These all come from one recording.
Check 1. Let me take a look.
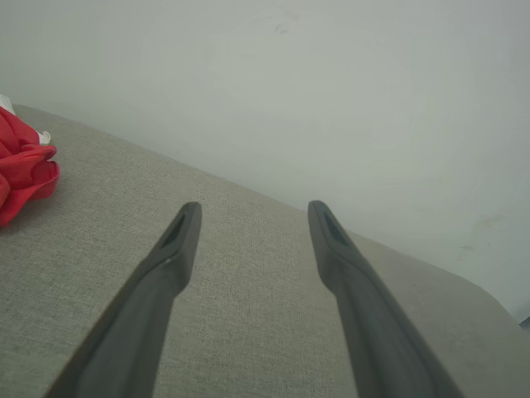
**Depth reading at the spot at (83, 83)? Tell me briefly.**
21.0 inches.

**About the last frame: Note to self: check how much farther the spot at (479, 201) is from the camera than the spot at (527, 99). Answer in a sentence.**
It's 5.3 inches deeper.

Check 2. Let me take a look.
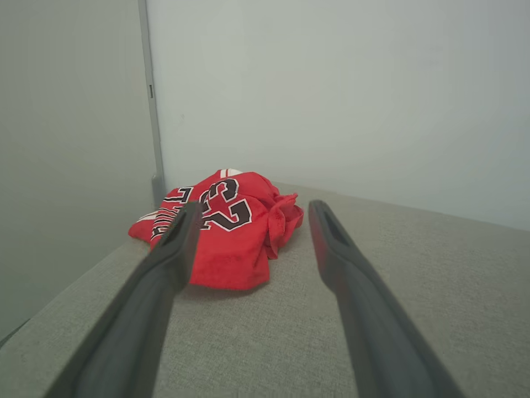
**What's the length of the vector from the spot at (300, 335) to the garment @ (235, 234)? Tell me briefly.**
Best guess: 5.2 inches.

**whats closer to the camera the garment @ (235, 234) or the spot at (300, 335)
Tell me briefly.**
The spot at (300, 335), I think.

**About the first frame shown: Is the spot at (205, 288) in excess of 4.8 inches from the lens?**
Yes

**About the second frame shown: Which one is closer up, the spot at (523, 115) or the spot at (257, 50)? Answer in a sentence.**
The spot at (523, 115) is in front.

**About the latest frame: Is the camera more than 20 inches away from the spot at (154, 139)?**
Yes

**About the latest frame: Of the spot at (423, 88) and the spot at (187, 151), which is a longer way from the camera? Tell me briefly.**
The spot at (187, 151), I'd say.

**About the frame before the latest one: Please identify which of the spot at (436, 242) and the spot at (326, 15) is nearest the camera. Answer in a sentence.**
The spot at (326, 15) is nearer the lens.

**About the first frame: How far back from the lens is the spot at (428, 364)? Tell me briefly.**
Approximately 2.0 inches.

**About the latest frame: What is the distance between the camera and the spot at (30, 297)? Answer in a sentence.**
The depth is 23.3 inches.

